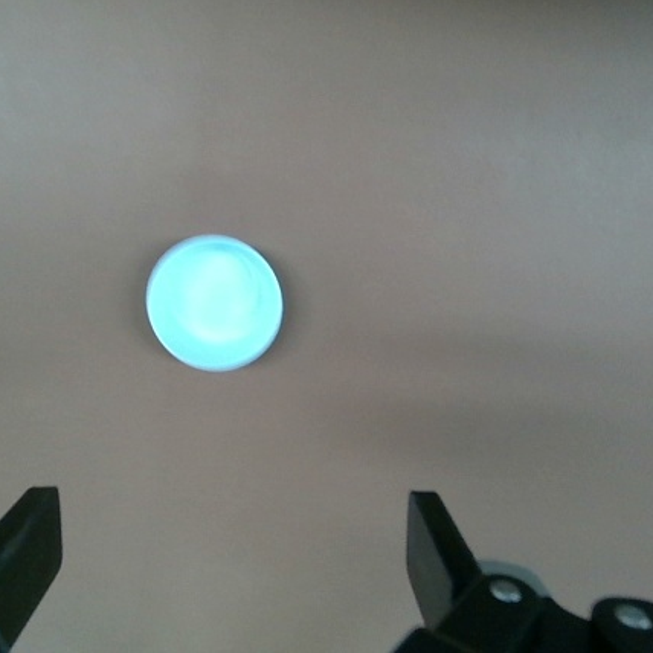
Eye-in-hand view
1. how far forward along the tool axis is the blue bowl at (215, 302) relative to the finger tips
0.399 m
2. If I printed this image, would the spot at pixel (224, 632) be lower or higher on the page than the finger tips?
lower
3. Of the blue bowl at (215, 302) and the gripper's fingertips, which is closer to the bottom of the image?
the gripper's fingertips
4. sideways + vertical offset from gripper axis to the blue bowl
0.045 m to the left, 0.001 m up
